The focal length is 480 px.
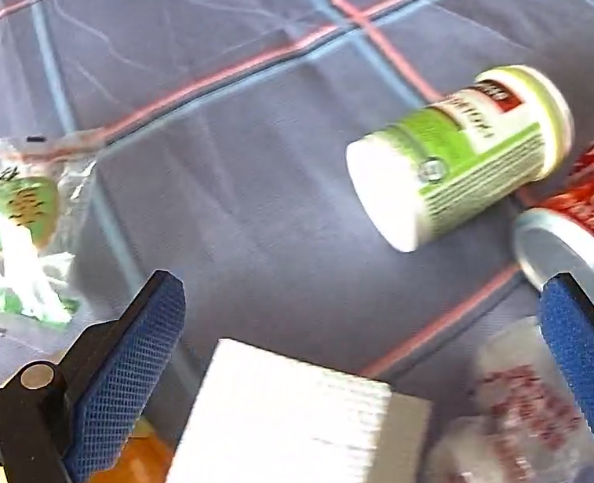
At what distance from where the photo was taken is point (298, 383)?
12.4cm

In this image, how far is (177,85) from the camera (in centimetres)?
24.5

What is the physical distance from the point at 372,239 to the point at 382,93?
8.2 centimetres

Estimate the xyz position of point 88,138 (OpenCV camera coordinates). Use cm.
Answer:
(-10.7, -4.7, 22.5)

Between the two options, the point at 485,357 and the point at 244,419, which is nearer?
the point at 244,419

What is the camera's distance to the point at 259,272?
209 mm

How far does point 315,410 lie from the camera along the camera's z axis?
119 millimetres

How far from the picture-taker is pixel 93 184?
8.86 inches

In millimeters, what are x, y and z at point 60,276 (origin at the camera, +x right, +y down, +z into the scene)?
(-99, 18, 185)

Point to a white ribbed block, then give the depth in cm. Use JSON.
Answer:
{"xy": [287, 481], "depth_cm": 11.1}

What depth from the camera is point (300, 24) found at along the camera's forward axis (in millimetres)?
259

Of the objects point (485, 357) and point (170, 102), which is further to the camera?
point (170, 102)

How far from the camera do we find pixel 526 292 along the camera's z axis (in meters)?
0.201

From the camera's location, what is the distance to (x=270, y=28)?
258 millimetres

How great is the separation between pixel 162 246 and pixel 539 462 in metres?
0.177

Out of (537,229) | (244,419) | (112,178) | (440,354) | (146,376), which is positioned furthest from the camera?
(112,178)

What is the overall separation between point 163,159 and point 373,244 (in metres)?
0.109

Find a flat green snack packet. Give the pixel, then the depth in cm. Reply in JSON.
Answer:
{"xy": [12, 230], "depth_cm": 17.7}

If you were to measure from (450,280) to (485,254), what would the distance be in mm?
21
